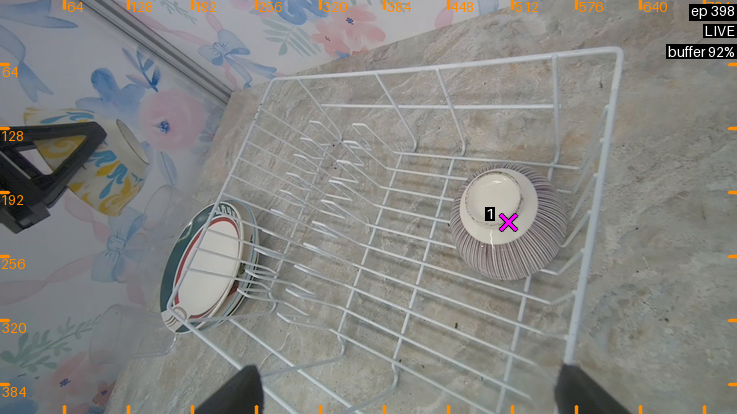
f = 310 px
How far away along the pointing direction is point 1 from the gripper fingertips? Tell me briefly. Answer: 6.7 inches forward.
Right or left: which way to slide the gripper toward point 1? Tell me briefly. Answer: Easy: right.
